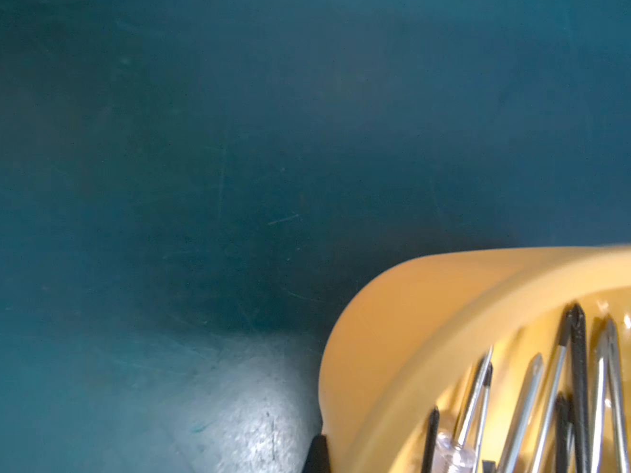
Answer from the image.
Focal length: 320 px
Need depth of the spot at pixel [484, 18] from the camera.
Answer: 12.3 cm
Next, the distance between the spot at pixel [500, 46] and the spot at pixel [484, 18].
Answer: 1.2 cm
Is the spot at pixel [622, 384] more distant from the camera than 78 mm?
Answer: yes
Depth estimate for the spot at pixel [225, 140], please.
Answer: 11.8 cm
